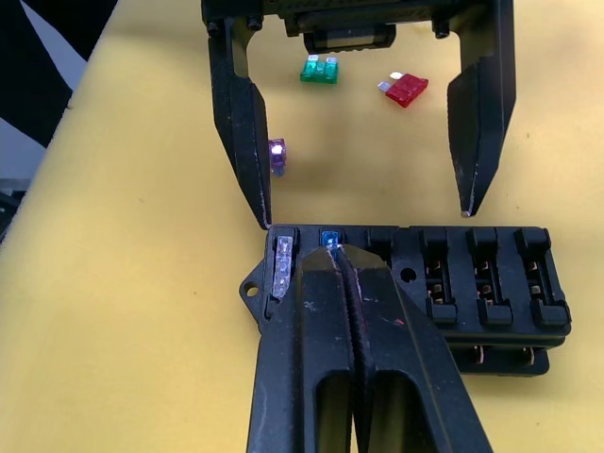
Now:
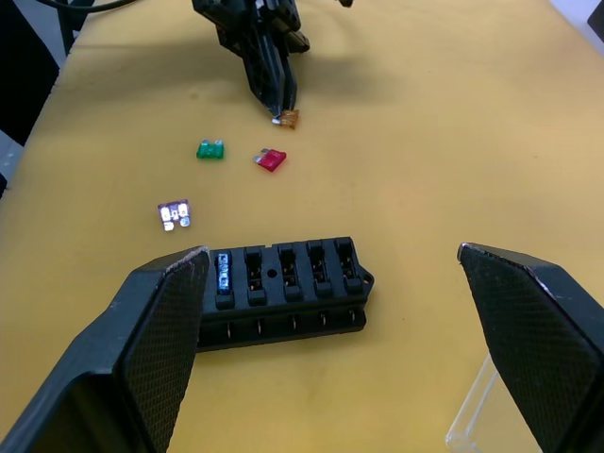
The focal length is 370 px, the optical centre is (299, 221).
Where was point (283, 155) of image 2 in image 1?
[423, 83]
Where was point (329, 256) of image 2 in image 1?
[506, 257]
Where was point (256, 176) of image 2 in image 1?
[382, 110]
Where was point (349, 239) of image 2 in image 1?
[546, 233]
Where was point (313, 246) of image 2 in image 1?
[483, 240]
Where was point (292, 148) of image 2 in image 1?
[437, 74]
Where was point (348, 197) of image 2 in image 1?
[519, 155]
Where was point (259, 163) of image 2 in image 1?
[387, 93]
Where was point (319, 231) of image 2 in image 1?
hidden
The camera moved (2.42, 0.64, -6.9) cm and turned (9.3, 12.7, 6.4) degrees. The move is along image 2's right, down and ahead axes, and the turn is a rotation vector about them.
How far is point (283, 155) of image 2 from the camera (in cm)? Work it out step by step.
Match in image 1: (423, 83)
Lens distortion: small
With the camera's turn undone = (423, 83) rotated by (-9.3, -12.7, -6.4) degrees = (322, 145)
Disparity in x = 322 - 283 = 39 px
Pixels from centre = 322 - 299 = 23 px
Depth = (focal length * move right - pixels from centre * move ahead) / disparity = (370 * 2.42 - 23 * (-6.9)) / 39 = (895.4 - (-158.7)) / 39 = 1054.1 / 39 = 27.0 cm
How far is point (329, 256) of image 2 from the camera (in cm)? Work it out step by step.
Match in image 1: (506, 257)
Lens distortion: small
With the camera's turn undone = (506, 257) rotated by (-9.3, -12.7, -6.4) degrees = (418, 295)
Disparity in x = 418 - 329 = 89 px
Pixels from centre = 418 - 299 = 119 px
Depth = (focal length * move right - pixels from centre * move ahead) / disparity = (370 * 2.42 - 119 * (-6.9)) / 89 = (895.4 - (-821.1)) / 89 = 1716.5 / 89 = 19.3 cm
